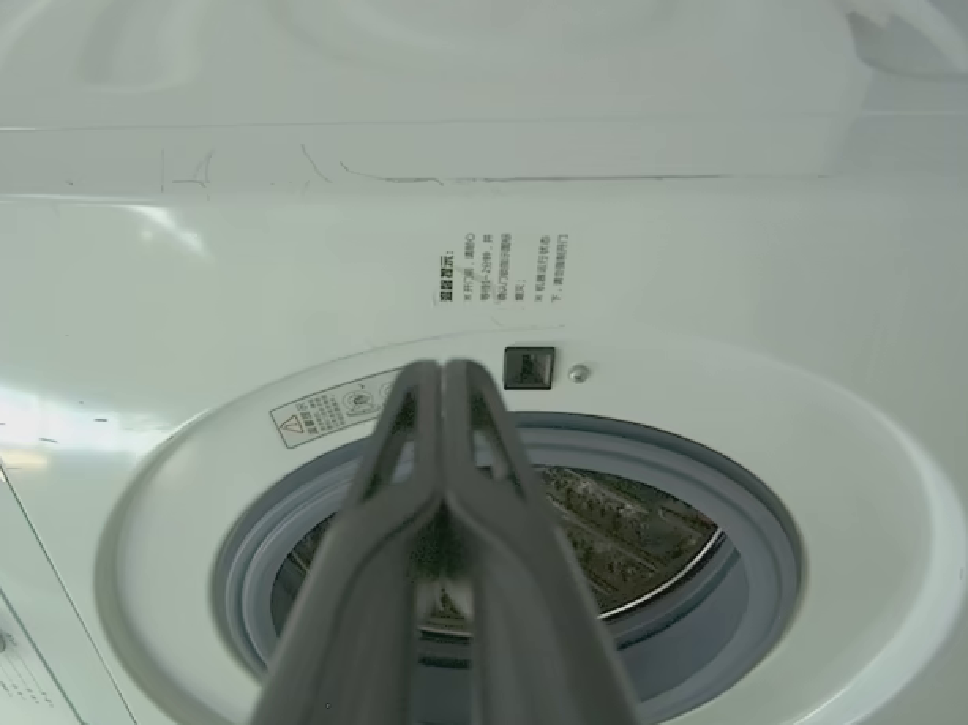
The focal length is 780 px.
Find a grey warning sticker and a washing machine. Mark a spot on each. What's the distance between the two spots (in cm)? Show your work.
Grey warning sticker: at (498, 266), depth ≈ 28.7 cm
Washing machine: at (919, 218), depth ≈ 27.7 cm
Offset in the image plane ≈ 15.2 cm
Depth offset = 28.7 - 27.7 = 1.0 cm
Distance = √(offset in the image plane² + depth offset²) = √(15.2² + 1.0²) = 15.2 cm
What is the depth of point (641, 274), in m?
0.289
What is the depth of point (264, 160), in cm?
28.3
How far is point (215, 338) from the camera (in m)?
0.309
